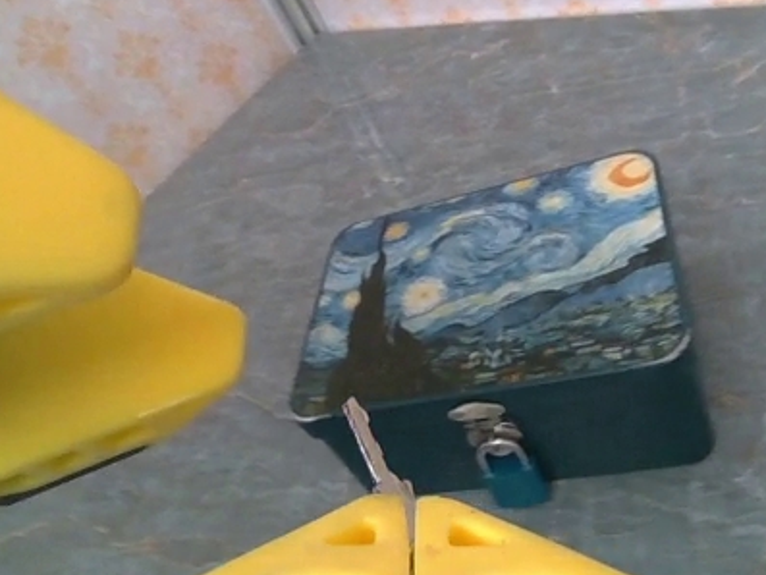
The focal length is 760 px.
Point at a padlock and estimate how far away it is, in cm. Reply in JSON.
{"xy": [514, 479], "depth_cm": 32.3}
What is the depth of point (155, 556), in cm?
40.5
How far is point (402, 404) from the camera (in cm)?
31.0
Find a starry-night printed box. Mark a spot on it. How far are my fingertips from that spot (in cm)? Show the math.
Where the fingertips would meet: pixel (420, 536), depth ≈ 9.3 cm
Starry-night printed box: pixel (527, 296), depth ≈ 32.2 cm
Forward = object depth - fingertip depth = 32.2 - 9.3 = 22.9 cm
Right of the fingertips ≈ 4.7 cm
Down from the fingertips ≈ -1.6 cm
Distance = √(forward² + right² + down²) = √(22.9² + 4.7² + (-1.6)²) = 23.4 cm
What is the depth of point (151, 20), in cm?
76.8
